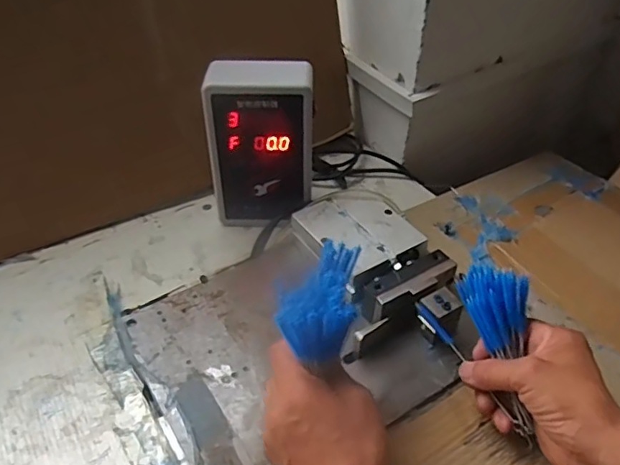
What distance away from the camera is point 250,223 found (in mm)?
644

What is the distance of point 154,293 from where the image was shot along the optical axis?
566 millimetres

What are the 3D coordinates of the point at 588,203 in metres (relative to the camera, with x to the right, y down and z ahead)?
(0.350, -0.036, 0.690)

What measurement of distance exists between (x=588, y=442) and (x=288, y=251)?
0.331 metres

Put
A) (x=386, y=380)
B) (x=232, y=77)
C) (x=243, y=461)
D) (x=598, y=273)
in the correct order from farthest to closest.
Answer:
(x=598, y=273)
(x=232, y=77)
(x=386, y=380)
(x=243, y=461)

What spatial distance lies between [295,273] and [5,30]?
393 mm

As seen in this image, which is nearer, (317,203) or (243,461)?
(243,461)

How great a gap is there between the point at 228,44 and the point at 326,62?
5.59 inches

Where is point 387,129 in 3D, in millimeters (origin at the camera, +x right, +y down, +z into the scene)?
(105, -139, 740)

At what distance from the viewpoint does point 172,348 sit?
19.66 inches

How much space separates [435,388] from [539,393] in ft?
0.341

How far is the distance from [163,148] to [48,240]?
0.168m

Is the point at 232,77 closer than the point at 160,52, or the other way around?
the point at 232,77

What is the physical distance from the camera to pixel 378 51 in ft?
2.293

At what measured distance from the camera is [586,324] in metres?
0.541

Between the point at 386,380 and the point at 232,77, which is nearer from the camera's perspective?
the point at 386,380

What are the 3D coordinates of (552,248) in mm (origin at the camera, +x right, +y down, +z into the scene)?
(274, 18, 620)

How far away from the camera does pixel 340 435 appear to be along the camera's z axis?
35.9 cm

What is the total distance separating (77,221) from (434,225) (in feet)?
1.369

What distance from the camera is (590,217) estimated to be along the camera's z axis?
0.668 m

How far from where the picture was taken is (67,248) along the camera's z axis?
62.0 cm

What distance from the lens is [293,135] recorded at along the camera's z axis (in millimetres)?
568

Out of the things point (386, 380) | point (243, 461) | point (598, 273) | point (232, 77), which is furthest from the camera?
point (598, 273)
